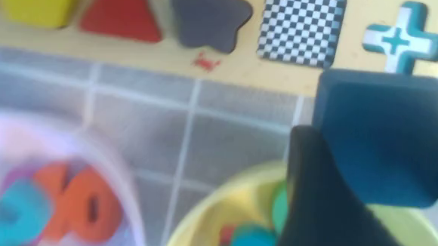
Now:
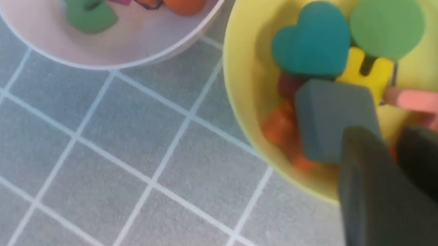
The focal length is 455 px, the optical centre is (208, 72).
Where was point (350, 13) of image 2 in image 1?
[267, 199]
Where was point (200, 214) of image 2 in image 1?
out of view
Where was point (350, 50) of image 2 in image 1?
out of view
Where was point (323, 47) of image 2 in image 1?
out of view
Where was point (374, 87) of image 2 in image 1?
out of view
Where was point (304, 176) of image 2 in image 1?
out of view
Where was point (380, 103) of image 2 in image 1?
out of view
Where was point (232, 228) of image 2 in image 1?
out of view
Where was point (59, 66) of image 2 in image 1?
out of view
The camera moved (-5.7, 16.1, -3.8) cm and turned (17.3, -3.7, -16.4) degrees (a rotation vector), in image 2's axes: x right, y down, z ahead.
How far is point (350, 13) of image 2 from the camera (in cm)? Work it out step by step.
Same point in image 1: (267, 199)
Lens distortion: small
Corrected for the turn = (267, 199) rotated by (-17.3, 3.7, 16.4) degrees = (242, 385)
Shift in y = 385 - 13 = 372 px
Pixels from centre = 385 - 72 = 313 px
Depth = (focal length · move down - pixels from centre · move ahead) / shift = (455 · 16.1 - 313 · (-3.8)) / 372 = (7325.5 - (-1189.4)) / 372 = 8514.9 / 372 = 22.9 cm
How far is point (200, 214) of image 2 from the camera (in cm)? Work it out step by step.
Same point in image 1: out of view, so can't triangulate
Depth by eye ≈ 22.4 cm
